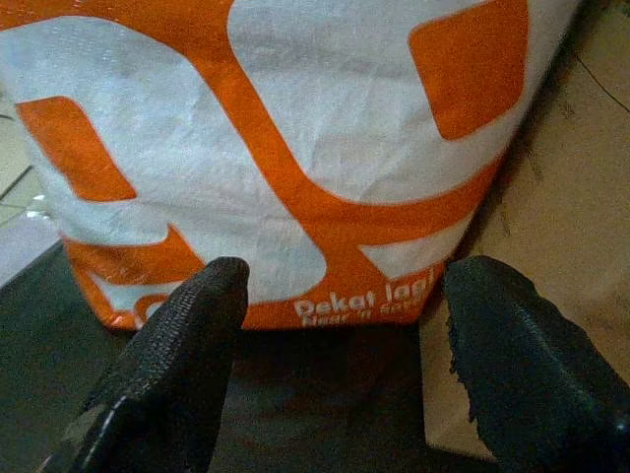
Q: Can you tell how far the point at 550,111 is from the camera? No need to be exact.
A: approximately 0.20 meters
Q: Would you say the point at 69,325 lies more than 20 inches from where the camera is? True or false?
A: false
